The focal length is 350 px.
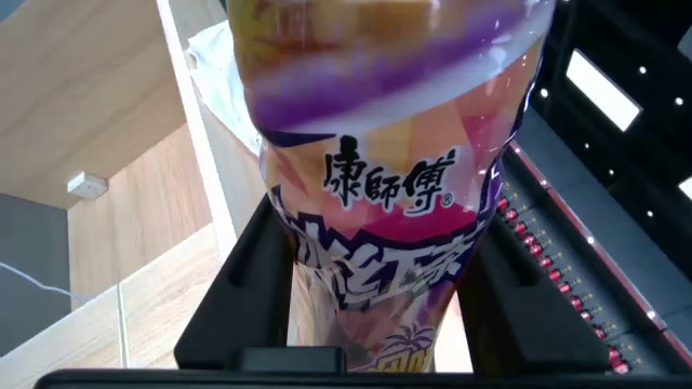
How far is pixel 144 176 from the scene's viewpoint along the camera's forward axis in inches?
49.83

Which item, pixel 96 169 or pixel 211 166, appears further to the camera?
pixel 96 169

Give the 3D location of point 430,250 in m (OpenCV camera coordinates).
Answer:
(0.019, 0.012, 0.078)

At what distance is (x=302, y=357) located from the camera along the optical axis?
0.204 feet

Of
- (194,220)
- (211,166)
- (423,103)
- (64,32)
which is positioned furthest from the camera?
(194,220)

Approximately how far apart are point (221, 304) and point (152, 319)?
317 mm

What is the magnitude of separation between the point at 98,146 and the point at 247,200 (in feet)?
3.197

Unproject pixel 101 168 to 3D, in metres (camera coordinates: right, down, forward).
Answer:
(-0.801, -0.085, 1.162)

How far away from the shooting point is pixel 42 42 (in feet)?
2.760

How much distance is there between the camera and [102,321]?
1.207ft

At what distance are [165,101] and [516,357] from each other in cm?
119.9

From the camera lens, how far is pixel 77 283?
1.150 meters

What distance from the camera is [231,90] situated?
469mm

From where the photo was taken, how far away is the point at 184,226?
1101 millimetres

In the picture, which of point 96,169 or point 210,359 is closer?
point 210,359

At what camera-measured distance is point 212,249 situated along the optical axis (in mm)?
328

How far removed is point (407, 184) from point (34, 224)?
1.479 m

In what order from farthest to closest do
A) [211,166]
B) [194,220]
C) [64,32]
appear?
[194,220] > [64,32] > [211,166]

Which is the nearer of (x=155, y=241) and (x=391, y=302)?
(x=391, y=302)

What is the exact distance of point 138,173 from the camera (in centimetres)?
125.2

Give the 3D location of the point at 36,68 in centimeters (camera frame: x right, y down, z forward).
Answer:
(-76.5, -31.2, 87.6)

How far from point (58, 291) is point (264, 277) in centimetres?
134.2

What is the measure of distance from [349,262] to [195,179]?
1.185 meters
